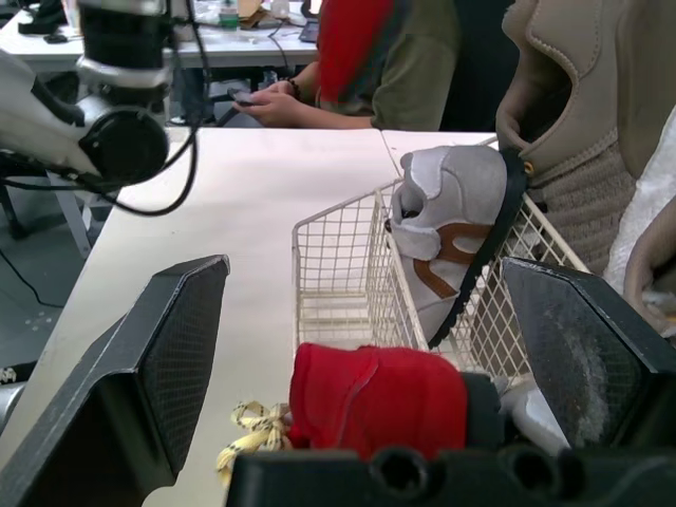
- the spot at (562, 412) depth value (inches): 3.1
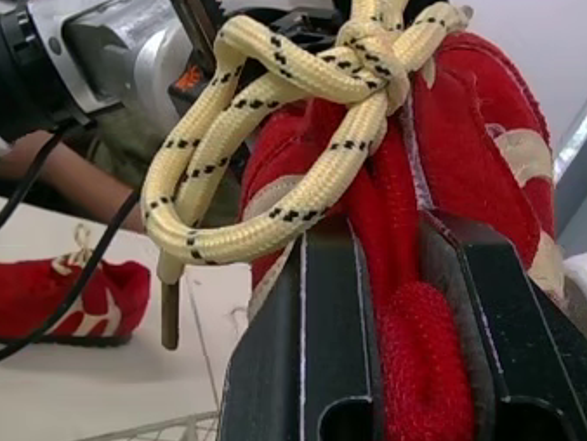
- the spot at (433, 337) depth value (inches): 2.7
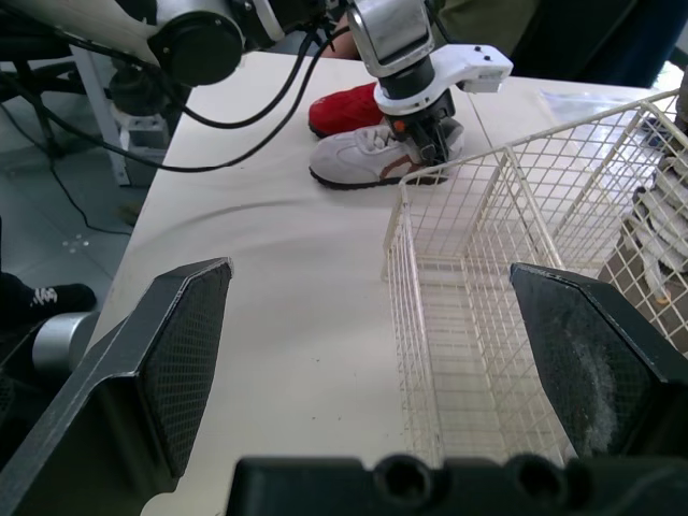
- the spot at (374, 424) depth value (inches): 10.3
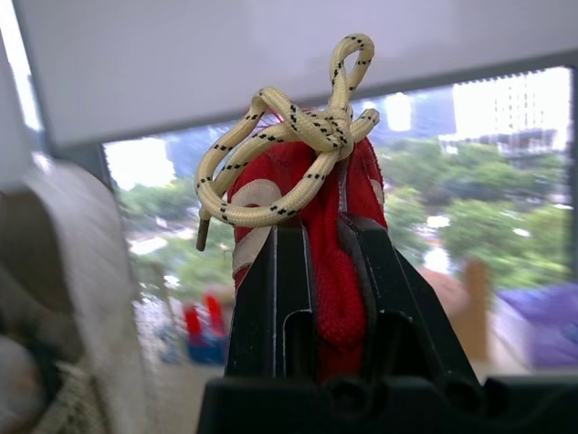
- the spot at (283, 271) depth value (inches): 2.6
